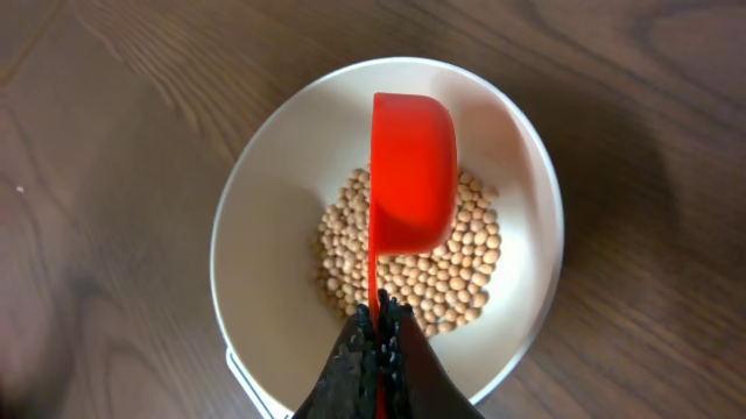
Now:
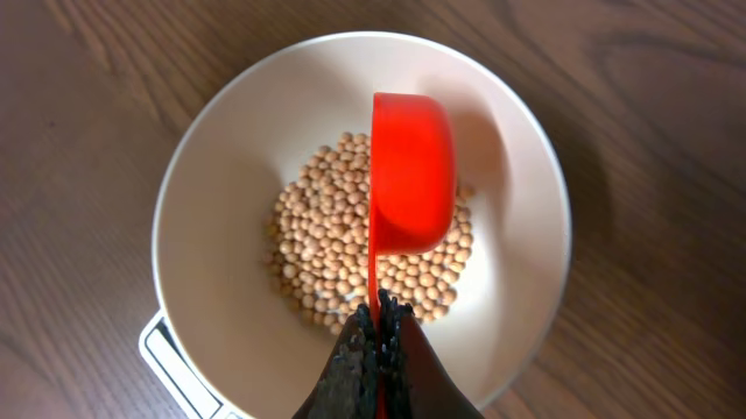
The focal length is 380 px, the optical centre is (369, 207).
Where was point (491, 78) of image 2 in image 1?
[475, 80]
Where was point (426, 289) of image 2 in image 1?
[456, 292]
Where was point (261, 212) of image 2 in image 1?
[306, 233]
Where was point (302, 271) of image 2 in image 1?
[344, 283]
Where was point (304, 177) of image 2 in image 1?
[342, 198]
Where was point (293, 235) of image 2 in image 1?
[334, 251]
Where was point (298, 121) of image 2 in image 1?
[329, 149]
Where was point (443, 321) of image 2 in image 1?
[476, 323]
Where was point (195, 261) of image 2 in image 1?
[247, 277]
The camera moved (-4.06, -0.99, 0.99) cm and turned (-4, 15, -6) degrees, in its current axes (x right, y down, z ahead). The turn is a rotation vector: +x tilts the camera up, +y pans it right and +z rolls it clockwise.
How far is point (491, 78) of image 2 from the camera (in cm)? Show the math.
Same point in image 1: (475, 80)
Lens distortion: small
With the camera's turn undone = (475, 80) rotated by (4, -15, 6) degrees = (388, 62)
Shift in x = 388 − 491 = -103 px
Pixels from centre = 388 − 369 = 19 px
Depth = (focal length × move right − pixels from centre × move ahead) / shift = (380 × (-4.06) − 19 × 0.99) / (-103) = (-1542.8 − 18.81) / (-103) = -1561.61 / (-103) = 15.2 cm
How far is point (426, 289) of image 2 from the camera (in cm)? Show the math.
Same point in image 1: (456, 292)
Lens distortion: small
With the camera's turn undone = (456, 292) rotated by (4, -15, 6) degrees = (347, 266)
Shift in x = 347 − 426 = -79 px
Pixels from centre = 347 − 369 = -22 px
Depth = (focal length × move right − pixels from centre × move ahead) / shift = (380 × (-4.06) − (-22) × 0.99) / (-79) = (-1542.8 − (-21.78)) / (-79) = -1521.02 / (-79) = 19.3 cm
